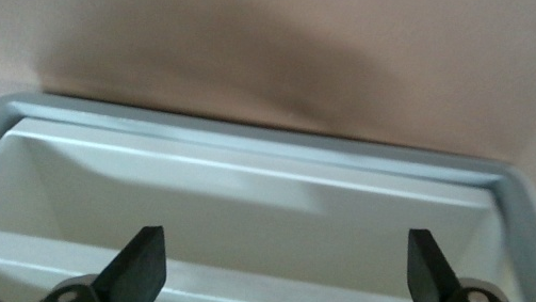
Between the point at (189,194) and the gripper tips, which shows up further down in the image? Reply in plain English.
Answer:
In the image, the gripper tips appear further down.
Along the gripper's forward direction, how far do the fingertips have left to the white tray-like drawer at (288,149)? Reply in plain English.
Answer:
The forward distance from the fingertips along the tool axis to the white tray-like drawer at (288,149) is 5 centimetres.
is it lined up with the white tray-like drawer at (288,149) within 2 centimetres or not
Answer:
No.
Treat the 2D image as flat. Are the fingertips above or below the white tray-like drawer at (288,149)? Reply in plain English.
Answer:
The fingertips appear below the white tray-like drawer at (288,149) in the 2D image.
